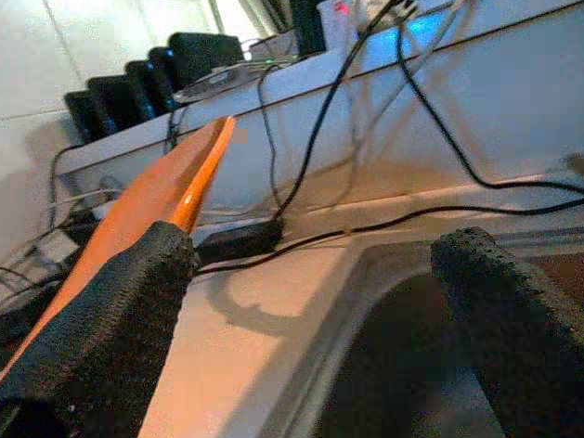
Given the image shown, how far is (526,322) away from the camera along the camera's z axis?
6.8 cm

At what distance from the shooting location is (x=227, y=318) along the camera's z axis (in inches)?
16.84

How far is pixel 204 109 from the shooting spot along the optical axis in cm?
55.5

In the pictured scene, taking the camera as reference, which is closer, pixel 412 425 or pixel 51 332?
pixel 51 332

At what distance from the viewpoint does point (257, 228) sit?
574 millimetres

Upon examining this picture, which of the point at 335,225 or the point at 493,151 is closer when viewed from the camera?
the point at 493,151

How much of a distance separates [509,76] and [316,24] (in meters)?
0.25

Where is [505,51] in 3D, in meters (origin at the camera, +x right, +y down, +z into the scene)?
(0.220, -0.172, 0.376)

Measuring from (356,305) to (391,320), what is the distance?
39 mm

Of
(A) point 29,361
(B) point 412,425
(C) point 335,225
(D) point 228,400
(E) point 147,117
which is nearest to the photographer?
(A) point 29,361

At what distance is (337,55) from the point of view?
1.421 ft

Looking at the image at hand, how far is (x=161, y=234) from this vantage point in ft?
0.29

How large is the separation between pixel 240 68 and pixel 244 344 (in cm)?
33.1

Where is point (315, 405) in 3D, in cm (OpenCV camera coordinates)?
(1.7, 13.8, 27.4)

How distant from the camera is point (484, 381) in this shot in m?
0.08

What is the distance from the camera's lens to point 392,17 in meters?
0.41

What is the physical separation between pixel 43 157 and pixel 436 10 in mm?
790

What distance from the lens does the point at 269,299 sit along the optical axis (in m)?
0.44

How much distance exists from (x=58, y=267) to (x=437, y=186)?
660mm

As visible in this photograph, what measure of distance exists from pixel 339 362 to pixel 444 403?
6.94 inches

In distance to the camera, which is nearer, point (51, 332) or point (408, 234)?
point (51, 332)

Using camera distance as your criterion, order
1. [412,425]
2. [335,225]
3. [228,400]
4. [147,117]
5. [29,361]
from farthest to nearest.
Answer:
[147,117], [335,225], [412,425], [228,400], [29,361]

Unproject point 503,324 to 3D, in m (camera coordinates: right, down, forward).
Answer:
(0.043, 0.021, 0.075)
